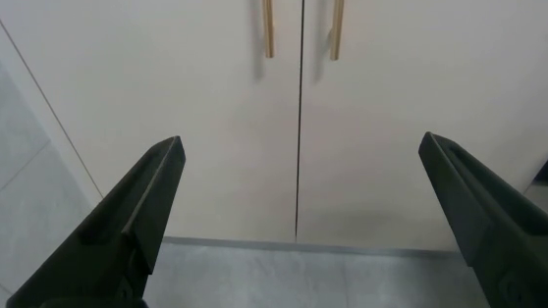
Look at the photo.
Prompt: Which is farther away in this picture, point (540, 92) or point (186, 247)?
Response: Point (186, 247) is the farther one.

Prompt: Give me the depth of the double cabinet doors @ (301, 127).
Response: 482 millimeters or so.

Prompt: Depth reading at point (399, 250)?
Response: About 781 millimeters.

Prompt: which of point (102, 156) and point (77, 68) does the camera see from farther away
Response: Point (102, 156) lies farther out.

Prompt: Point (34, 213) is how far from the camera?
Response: Around 510 millimeters.

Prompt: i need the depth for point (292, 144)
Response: 504 millimeters, roughly.

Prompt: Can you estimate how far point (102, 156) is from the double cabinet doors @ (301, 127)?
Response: Roughly 339 millimeters in a straight line.

